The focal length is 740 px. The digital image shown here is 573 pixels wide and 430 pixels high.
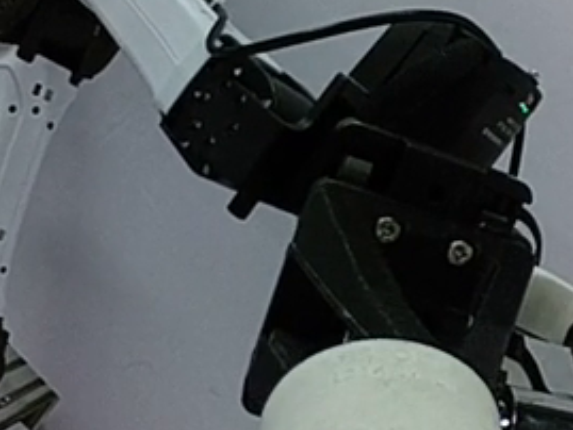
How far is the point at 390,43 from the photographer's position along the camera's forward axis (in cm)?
30.5

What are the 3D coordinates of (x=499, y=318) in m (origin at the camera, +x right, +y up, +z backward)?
(0.053, -0.026, -0.176)

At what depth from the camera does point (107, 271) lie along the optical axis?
682 mm

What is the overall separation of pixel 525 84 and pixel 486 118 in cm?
2.1

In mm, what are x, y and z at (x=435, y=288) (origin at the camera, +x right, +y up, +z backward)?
(40, -20, -196)

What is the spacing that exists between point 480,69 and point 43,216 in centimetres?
52.9

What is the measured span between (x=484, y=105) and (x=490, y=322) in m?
0.13

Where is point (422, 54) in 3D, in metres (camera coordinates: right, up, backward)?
(0.054, 0.065, -0.286)

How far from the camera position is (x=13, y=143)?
0.48 m

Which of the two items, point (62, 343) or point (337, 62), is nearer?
point (337, 62)

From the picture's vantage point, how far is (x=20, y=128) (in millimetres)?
482

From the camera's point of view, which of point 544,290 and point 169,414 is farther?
point 169,414

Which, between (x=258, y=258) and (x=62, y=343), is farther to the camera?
(x=62, y=343)

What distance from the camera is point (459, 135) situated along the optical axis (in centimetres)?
28.1

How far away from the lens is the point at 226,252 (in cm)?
64.9

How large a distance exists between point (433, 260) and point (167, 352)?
513 mm

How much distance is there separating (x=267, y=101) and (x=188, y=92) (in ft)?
0.15

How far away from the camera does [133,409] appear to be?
68.8 centimetres

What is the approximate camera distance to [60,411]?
71.0cm

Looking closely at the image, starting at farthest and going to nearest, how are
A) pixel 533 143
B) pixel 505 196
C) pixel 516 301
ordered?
pixel 533 143
pixel 505 196
pixel 516 301

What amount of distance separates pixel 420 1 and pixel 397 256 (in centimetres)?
44.2

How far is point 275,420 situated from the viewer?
0.336 feet

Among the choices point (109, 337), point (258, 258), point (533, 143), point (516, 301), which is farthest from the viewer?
point (109, 337)
